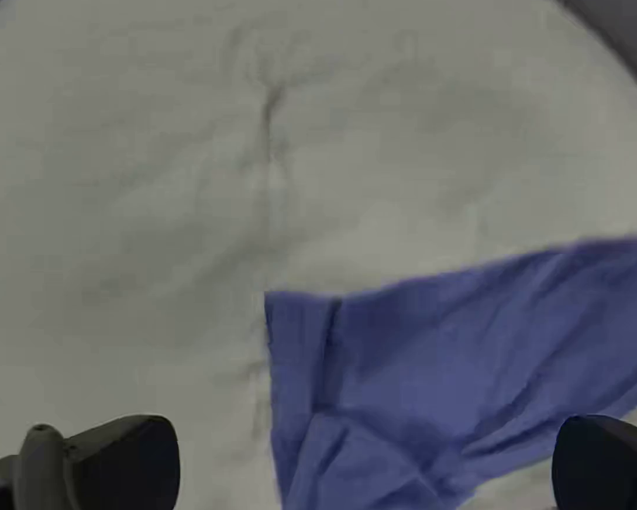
<question>Can you see whether the surface at column 347, row 375 or the surface at column 529, row 165 is farther from the camera?</question>
<answer>That would be the surface at column 529, row 165.</answer>
<question>How far from the camera would you say the surface at column 358, row 133 is?</question>
<answer>Maybe 0.301m.</answer>
<question>Measure the surface at column 495, row 359 to the surface at column 151, row 158, straight line.</question>
<answer>~0.324m</answer>
<question>What is the depth value of the surface at column 151, row 158?</question>
<answer>I'd estimate 0.260m.</answer>
<question>Give me the difference in range between the surface at column 240, row 134 and the surface at column 495, row 359, the first being farther.</question>
<answer>By about 0.062m.</answer>
<question>How far from the camera would you say the surface at column 409, row 469 is?</question>
<answer>It's roughly 0.181m from the lens.</answer>
